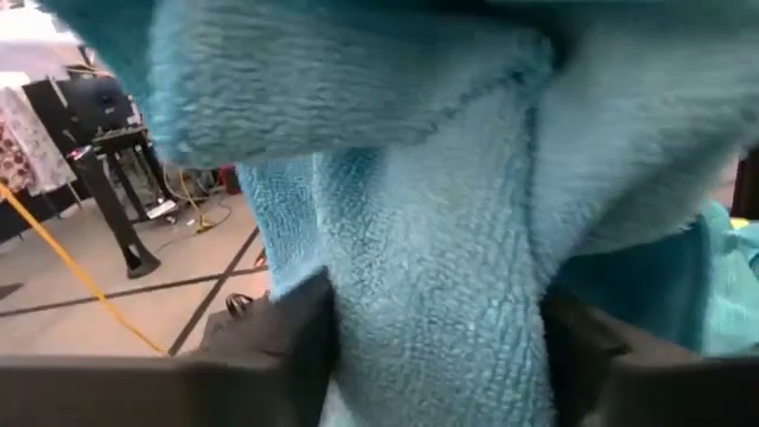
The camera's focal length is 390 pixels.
**Please report the distance between the lens and the blue towel seen at [467, 142]. A rough figure will do.**
approximately 3 inches

**To center the gripper's aim on the blue towel seen at [467, 142], which vertical direction in the camera picture?**
up

